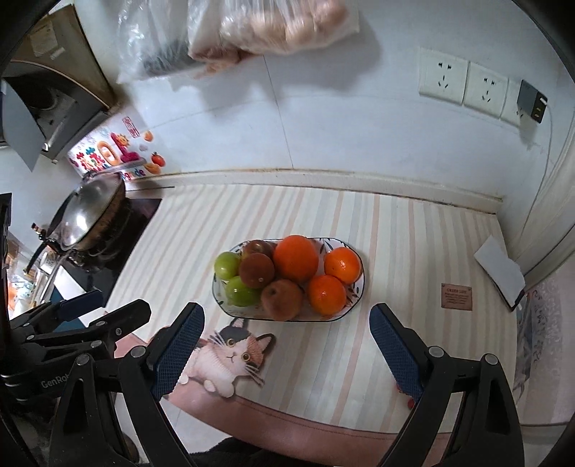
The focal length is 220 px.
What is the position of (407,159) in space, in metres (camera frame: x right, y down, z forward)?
(0.256, -0.177, 0.394)

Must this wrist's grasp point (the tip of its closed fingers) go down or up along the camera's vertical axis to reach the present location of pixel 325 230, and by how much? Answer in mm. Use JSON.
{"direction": "up", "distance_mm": 63}

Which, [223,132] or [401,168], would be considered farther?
[223,132]

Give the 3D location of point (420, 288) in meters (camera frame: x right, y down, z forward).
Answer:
(0.245, 0.082, 0.346)

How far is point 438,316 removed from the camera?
1.016ft

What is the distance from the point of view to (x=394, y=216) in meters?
0.441

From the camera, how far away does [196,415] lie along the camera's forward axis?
0.292 m

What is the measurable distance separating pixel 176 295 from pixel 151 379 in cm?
43.4

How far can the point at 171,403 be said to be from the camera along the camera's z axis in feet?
1.013

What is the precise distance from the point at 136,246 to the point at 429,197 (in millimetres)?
807

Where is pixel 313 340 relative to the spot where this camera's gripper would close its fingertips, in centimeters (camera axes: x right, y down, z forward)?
(4.5, 12.3, 21.4)

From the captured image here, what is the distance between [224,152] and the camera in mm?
525

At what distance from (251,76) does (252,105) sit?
2.63 inches

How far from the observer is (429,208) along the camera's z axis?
43.2 cm

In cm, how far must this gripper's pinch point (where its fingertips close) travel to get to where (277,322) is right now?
26.5

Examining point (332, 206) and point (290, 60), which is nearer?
point (290, 60)

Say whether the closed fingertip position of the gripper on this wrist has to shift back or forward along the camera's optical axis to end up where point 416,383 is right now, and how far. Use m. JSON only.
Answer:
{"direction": "back", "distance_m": 0.070}

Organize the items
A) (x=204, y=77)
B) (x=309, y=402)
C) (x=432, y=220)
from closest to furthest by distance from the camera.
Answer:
(x=309, y=402) < (x=204, y=77) < (x=432, y=220)

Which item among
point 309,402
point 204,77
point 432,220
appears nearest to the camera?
point 309,402

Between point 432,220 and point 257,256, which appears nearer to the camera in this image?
point 257,256

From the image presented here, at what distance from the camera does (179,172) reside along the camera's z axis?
639 millimetres

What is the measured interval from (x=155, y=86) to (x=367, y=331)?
0.686 metres

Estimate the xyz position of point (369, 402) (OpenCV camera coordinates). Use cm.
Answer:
(13.0, 24.7, 26.5)

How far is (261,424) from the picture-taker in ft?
0.895

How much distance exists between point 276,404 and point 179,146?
652 millimetres

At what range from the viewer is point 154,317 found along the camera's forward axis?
0.423 meters

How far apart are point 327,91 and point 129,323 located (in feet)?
1.404
